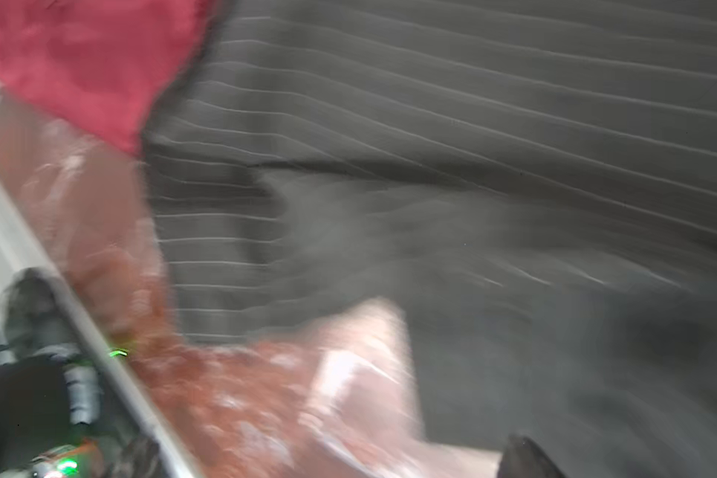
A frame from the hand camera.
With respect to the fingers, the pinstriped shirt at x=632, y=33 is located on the right.
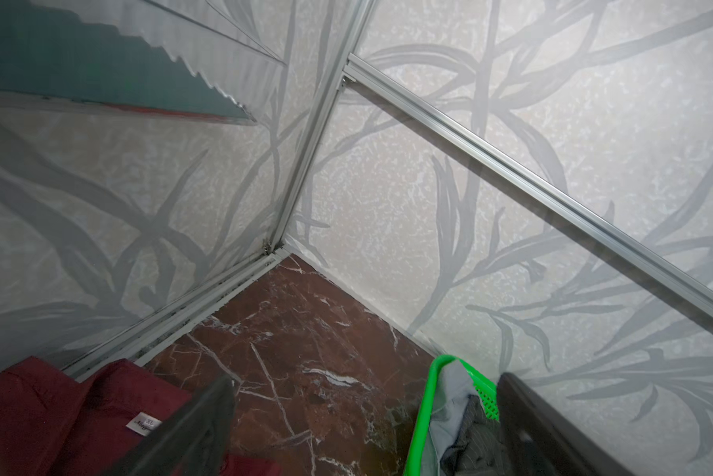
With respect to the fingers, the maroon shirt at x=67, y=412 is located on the left.
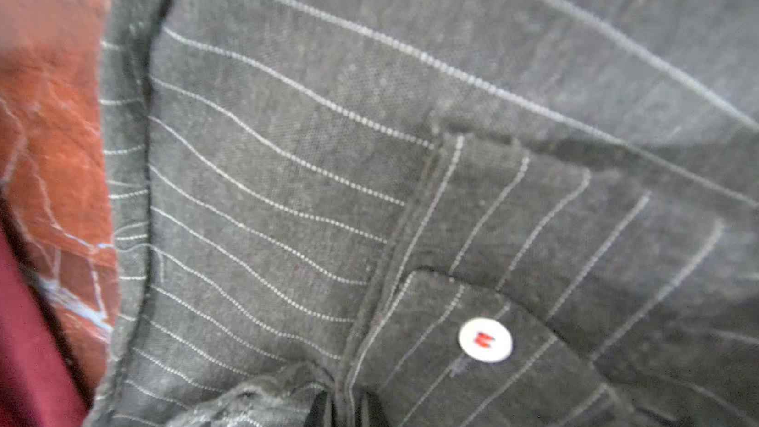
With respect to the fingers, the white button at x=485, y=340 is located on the right.
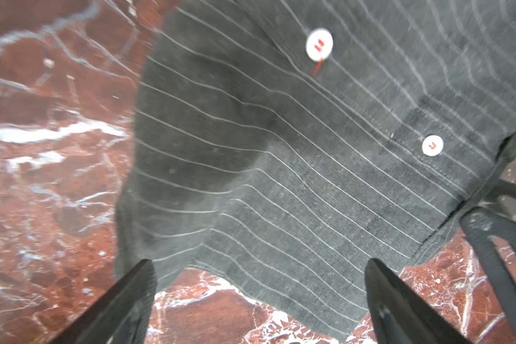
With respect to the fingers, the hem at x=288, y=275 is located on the right.
